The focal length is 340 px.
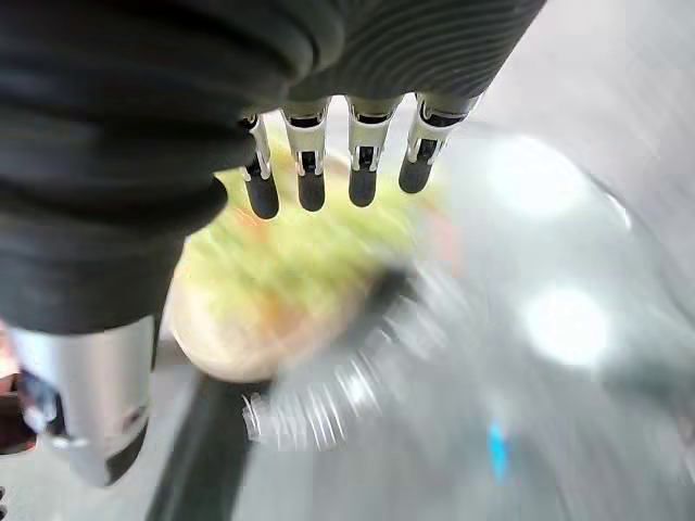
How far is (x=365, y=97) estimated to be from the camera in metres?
0.092

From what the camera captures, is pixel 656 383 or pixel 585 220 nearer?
pixel 656 383

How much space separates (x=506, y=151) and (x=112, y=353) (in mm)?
280

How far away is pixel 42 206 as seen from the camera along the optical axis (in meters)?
0.043

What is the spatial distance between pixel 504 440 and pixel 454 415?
2.9 cm

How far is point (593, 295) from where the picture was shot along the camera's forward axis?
0.671ft

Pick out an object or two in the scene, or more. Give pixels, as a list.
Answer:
- grapes [315, 261]

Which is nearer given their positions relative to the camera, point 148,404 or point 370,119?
point 148,404

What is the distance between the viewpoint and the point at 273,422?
260 mm

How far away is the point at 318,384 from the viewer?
10.06 inches

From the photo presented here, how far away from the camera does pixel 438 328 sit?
0.234 m

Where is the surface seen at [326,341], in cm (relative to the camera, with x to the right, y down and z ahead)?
(-0.3, 4.9, 26.2)

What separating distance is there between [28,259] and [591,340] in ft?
0.816

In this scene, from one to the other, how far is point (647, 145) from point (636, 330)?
0.593m

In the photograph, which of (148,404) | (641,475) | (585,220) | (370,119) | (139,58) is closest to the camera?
(139,58)

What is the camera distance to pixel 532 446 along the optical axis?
192mm

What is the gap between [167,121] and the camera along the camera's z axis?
4.6 cm

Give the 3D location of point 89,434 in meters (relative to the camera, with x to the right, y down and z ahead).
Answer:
(-0.049, 0.032, 0.070)
